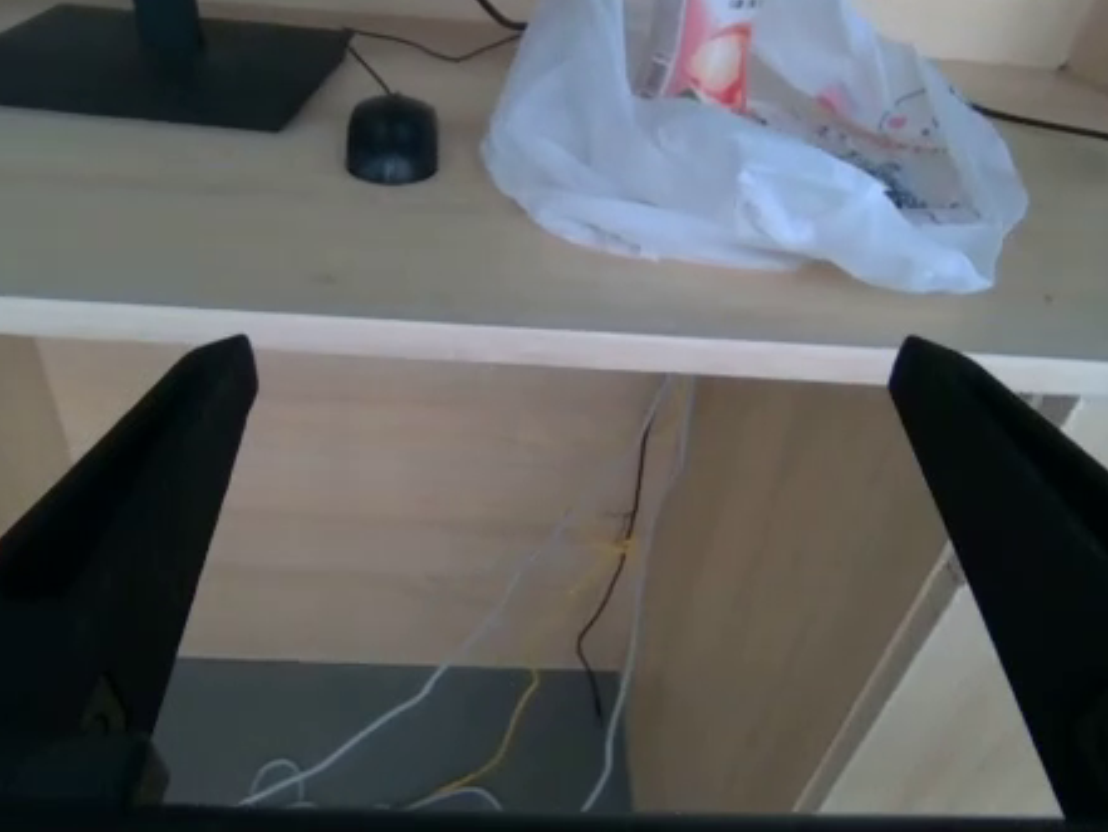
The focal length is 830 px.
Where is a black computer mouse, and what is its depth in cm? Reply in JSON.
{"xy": [395, 119], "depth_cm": 46.2}
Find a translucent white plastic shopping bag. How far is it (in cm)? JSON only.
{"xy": [863, 179], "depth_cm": 34.0}
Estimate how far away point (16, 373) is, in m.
0.88
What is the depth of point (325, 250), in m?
0.39
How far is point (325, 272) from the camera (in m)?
0.37
